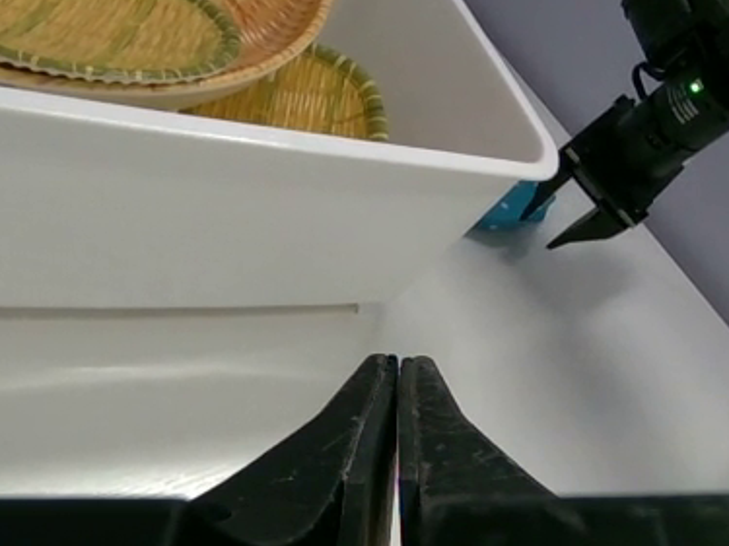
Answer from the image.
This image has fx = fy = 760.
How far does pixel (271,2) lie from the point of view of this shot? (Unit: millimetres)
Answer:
510 mm.
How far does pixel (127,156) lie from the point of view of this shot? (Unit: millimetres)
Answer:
305 mm.
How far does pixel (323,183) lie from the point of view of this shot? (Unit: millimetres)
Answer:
361 mm.
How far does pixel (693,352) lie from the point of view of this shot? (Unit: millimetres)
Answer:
698 mm.
